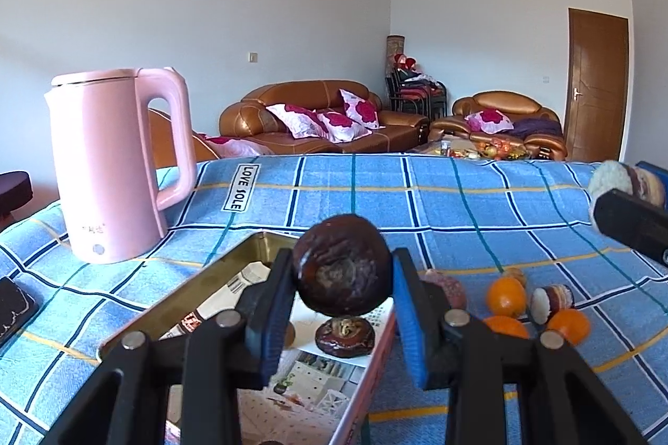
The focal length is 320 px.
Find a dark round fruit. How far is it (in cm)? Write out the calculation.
Pixel: (342, 272)
Edges: (333, 216), (353, 316)
Size in the image = sqrt((353 - 333)**2 + (316 - 216)**2) = 102 px
Physical size ~ 3.6 cm
Depth = focal length * physical size / size in the image = 320 * 3.6 / 102 = 11.3 cm
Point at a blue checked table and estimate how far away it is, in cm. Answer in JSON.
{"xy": [458, 206], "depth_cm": 41.2}
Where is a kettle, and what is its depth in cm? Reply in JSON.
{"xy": [110, 164], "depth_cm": 28.3}
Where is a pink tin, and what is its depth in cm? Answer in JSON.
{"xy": [352, 411], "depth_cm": 12.4}
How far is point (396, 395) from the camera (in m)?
0.17
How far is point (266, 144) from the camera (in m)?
2.12
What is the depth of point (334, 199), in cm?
42.3
